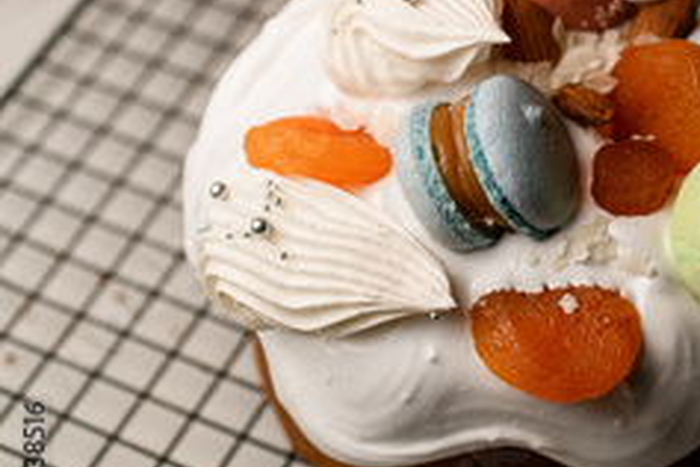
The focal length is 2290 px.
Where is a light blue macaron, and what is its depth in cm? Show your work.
Position in the image: (497, 161)
Edge pixels: (400, 175), (574, 155)
Apparent size = sqrt((574 - 400)^2 + (175 - 155)^2) = 175 px
Physical size ≈ 4.0 cm
Distance from the camera = focal length * physical size / apparent size = 2290 * 4.0 / 175 = 52.3 cm
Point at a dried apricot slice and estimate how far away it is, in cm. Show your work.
Position in the image: (559, 341)
Edge pixels: (474, 335), (639, 347)
Apparent size = sqrt((639 - 474)^2 + (347 - 335)^2) = 165 px
Physical size ≈ 3.8 cm
Distance from the camera = focal length * physical size / apparent size = 2290 * 3.8 / 165 = 52.7 cm
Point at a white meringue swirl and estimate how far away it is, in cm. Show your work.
Position in the image: (311, 258)
Edge pixels: (196, 232), (450, 291)
Apparent size = sqrt((450 - 196)^2 + (291 - 232)^2) = 261 px
Physical size ≈ 6.1 cm
Distance from the camera = focal length * physical size / apparent size = 2290 * 6.1 / 261 = 53.5 cm
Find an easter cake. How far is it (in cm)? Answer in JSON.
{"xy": [530, 214], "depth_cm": 52.8}
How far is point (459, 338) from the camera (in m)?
0.540
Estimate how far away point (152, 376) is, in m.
0.633
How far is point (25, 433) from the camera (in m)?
0.616
